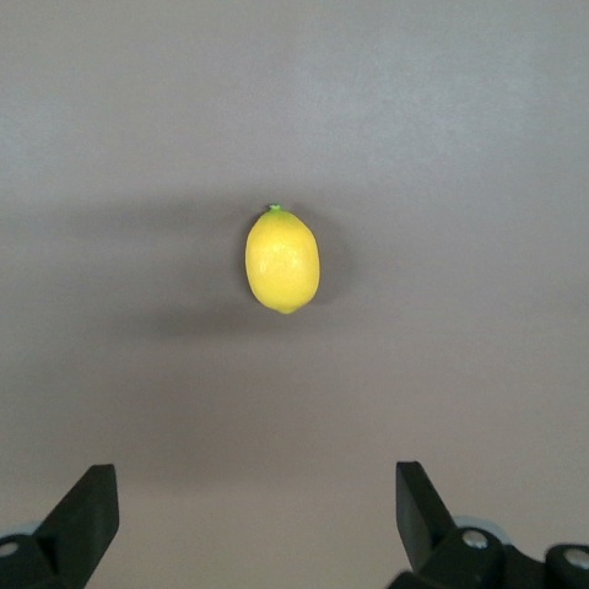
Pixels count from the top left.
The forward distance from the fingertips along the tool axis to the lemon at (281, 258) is 8.9 inches.
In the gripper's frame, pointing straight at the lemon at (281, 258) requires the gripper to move up.
